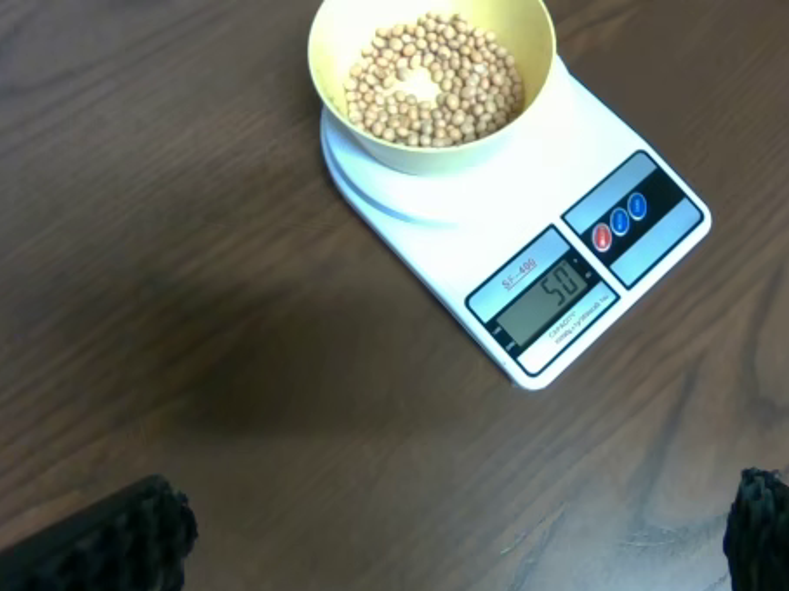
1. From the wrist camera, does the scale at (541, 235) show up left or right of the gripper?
Right
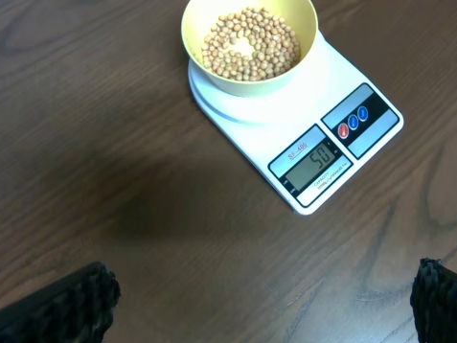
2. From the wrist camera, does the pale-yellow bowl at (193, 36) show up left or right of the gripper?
Left
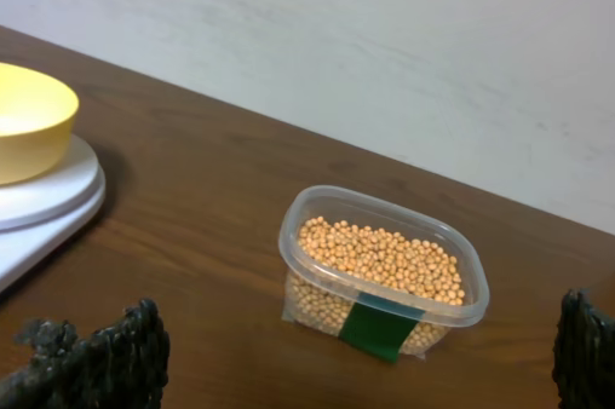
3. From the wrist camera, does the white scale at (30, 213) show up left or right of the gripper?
Left
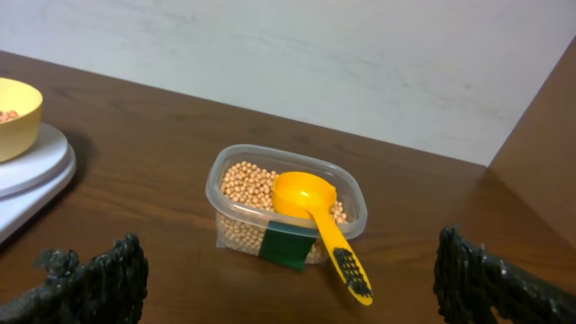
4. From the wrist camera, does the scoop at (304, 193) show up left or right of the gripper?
Right
